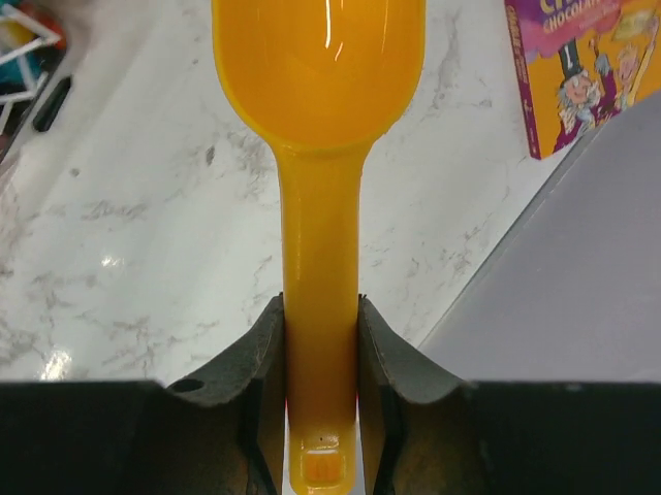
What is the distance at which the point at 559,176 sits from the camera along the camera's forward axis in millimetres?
394

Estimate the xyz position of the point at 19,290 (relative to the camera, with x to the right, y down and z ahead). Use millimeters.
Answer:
(-204, 27, 263)

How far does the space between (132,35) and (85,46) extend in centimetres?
2.6

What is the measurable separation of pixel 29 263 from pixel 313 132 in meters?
0.246

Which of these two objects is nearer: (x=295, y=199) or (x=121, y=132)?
(x=295, y=199)

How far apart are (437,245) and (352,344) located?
26.9 centimetres

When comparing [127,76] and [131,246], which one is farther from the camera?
[131,246]

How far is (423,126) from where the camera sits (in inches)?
12.26

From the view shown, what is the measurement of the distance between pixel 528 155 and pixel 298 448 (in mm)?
336

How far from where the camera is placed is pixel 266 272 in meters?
0.323

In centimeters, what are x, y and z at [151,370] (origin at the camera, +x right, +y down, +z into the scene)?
(-14.5, 10.0, 32.7)

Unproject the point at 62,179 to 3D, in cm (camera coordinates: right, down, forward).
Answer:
(-16.2, -4.2, 24.2)

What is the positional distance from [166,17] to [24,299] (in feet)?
0.668

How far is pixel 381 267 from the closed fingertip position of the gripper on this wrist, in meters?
0.218

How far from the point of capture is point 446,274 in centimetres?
39.5

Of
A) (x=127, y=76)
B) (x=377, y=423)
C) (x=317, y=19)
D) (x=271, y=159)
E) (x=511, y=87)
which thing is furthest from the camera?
(x=511, y=87)

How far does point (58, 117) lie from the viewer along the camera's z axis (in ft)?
0.745

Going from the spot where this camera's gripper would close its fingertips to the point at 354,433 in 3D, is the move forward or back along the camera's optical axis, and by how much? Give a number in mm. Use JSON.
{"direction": "back", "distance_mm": 24}

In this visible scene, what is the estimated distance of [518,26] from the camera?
0.290 meters

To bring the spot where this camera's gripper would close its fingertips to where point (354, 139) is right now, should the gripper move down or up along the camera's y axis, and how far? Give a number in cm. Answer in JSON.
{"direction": "up", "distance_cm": 5.0}

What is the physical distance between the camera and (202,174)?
0.271 m

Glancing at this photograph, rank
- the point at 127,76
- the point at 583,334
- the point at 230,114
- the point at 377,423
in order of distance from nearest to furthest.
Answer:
the point at 377,423 → the point at 127,76 → the point at 230,114 → the point at 583,334

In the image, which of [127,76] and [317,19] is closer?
[317,19]

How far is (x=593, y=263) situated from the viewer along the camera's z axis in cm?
37.8

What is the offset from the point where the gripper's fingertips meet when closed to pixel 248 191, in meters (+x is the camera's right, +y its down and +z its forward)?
(-0.055, -0.062, 0.138)

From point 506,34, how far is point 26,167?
13.25 inches

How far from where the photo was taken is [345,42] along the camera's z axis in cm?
10.0
